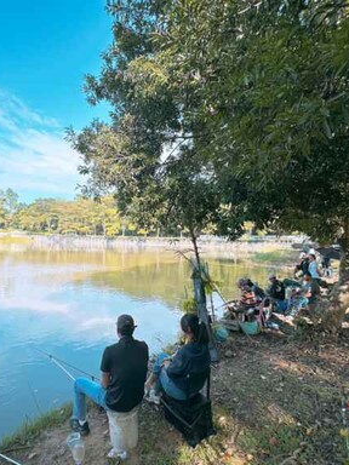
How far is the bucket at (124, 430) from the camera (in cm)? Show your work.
Edge pixels: (121, 412), (121, 452)
Real span ≈ 30.8 cm
Span in pixels = 452 − 412 = 40 px
Focal length ≈ 330 px
Distance = focal length × real span ÷ span in pixels = 330 × 30.8 ÷ 40 = 254.1 cm
